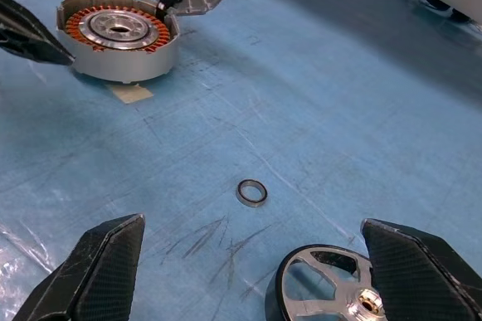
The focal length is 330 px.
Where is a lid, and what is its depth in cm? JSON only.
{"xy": [190, 8], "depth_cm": 26.7}
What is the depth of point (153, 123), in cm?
23.9
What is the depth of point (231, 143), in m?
0.24
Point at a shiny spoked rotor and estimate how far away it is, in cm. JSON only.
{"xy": [104, 27], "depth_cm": 25.0}
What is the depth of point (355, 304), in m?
0.15
